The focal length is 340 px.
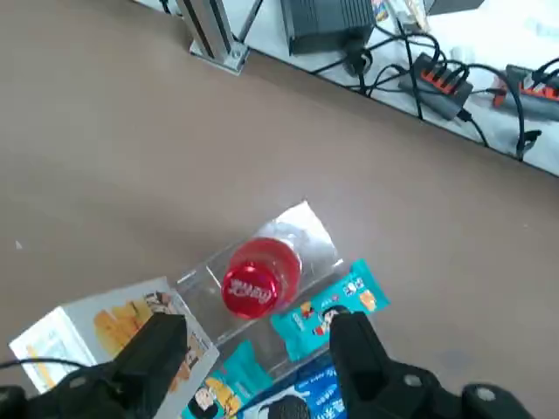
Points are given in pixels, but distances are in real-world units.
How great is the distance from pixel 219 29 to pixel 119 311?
371 mm

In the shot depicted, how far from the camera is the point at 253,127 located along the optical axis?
50.3cm

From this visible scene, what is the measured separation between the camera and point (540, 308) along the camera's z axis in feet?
1.557

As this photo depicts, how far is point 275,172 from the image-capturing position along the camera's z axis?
0.497 meters

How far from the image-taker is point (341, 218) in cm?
49.0

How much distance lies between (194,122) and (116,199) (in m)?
0.163

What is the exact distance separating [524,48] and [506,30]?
3.9 centimetres

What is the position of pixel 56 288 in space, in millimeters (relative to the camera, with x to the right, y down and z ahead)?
(-333, 111, 494)

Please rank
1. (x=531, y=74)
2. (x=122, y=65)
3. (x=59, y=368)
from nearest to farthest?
1. (x=59, y=368)
2. (x=531, y=74)
3. (x=122, y=65)

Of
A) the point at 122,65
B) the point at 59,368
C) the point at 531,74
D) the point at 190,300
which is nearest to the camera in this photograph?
the point at 59,368

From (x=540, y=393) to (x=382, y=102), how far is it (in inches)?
18.41

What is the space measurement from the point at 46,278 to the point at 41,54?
0.344m

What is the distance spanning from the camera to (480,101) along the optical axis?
1.633ft

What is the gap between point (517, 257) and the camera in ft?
1.575

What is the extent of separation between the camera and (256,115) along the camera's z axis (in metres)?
0.504

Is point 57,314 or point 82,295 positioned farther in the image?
point 82,295

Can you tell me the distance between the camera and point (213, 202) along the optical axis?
49.7cm

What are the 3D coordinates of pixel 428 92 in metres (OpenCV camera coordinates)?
(0.212, -0.174, 0.486)

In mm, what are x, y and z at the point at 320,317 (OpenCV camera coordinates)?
(41, 111, 358)

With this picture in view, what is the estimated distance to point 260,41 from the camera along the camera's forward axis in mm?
514

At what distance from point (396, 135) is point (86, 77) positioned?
0.479 m

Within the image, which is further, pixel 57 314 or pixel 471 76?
pixel 471 76

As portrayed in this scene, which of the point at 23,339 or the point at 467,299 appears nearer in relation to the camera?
the point at 23,339
